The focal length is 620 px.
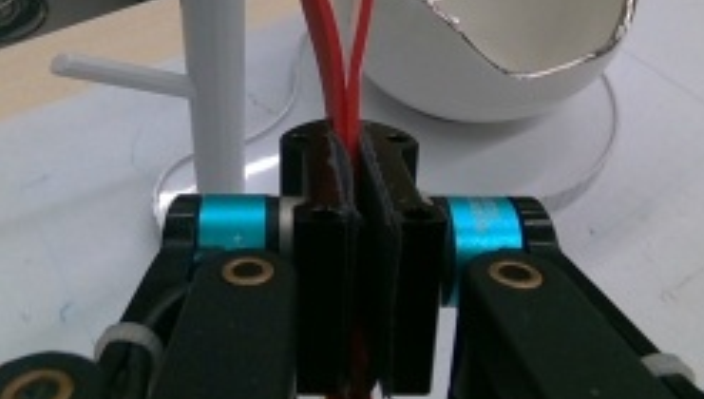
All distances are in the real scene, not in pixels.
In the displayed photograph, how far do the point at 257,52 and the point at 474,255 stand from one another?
0.888 feet

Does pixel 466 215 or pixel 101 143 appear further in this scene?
pixel 101 143

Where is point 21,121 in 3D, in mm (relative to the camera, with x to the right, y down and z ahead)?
(-163, -38, 287)

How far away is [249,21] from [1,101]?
15.1 cm

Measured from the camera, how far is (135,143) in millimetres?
288

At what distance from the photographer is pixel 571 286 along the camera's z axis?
0.241 ft

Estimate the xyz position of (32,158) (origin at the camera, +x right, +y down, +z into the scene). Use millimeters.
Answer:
(-150, -19, 275)

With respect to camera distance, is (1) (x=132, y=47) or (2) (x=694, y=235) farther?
(1) (x=132, y=47)

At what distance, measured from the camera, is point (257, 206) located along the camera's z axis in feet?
0.275

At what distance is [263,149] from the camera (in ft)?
0.923

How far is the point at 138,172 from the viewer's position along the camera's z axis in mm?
278

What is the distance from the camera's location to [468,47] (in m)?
0.241

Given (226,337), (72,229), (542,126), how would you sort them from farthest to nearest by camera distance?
(542,126) → (72,229) → (226,337)

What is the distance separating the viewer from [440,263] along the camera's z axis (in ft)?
0.264

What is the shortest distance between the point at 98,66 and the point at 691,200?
279 millimetres

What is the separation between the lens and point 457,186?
283 millimetres

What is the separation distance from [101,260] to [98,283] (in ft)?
0.034

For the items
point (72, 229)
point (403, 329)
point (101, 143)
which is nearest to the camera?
point (403, 329)

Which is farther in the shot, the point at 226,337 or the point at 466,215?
the point at 466,215

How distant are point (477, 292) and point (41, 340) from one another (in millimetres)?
205

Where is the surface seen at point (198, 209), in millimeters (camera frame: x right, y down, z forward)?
(-21, 1, 84)

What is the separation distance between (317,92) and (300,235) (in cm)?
23.7

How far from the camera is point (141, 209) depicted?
0.266 m
